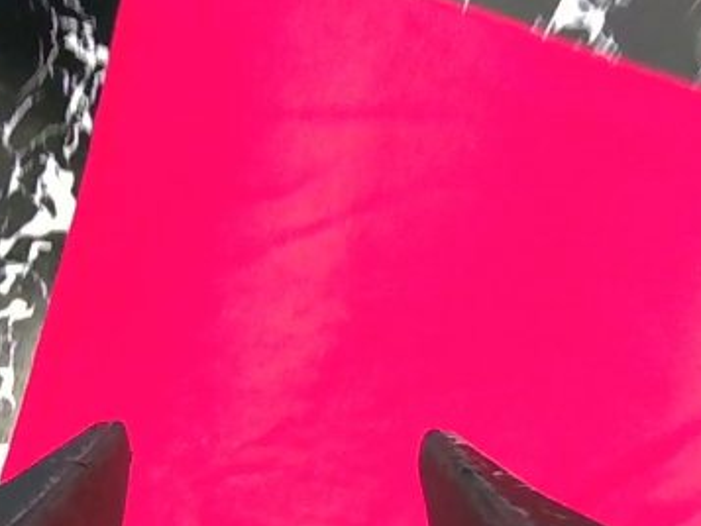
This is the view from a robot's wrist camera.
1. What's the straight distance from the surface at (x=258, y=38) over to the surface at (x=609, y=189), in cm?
About 21.2 centimetres apart.
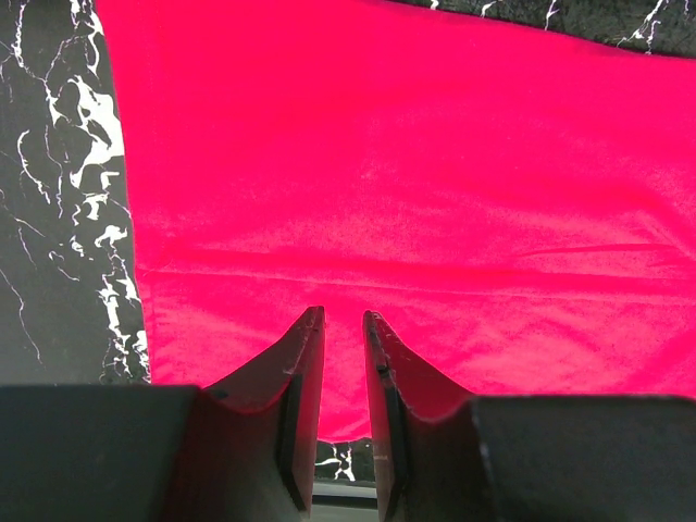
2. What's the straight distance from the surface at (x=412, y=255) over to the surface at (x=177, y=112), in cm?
About 14.2 centimetres apart.
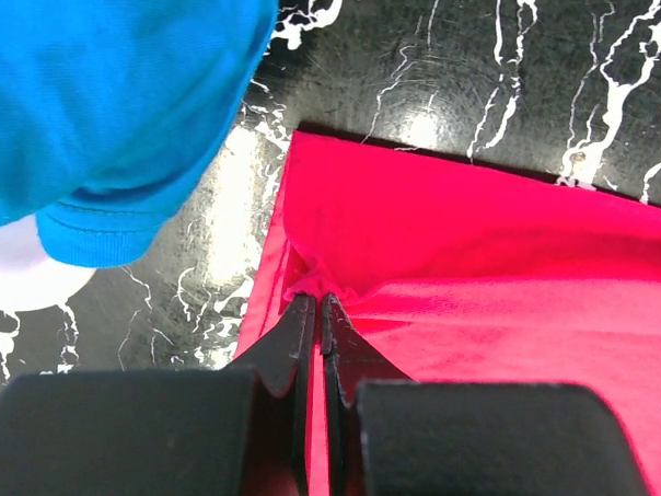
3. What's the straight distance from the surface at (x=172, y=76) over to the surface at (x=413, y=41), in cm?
About 13.6 centimetres apart.
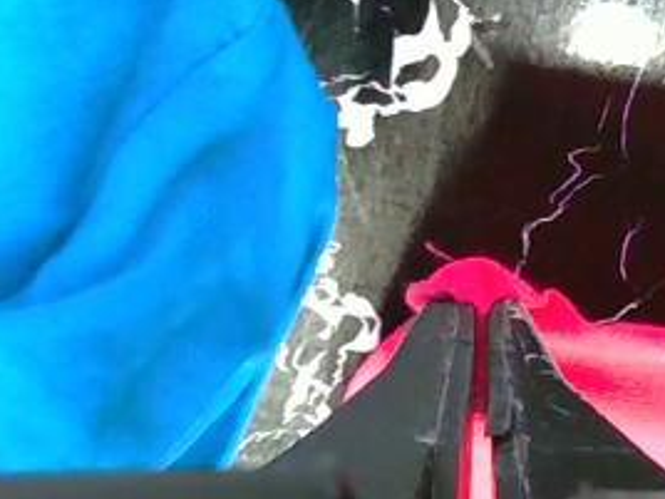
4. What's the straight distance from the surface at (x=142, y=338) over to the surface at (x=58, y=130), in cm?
About 2.8 centimetres apart.
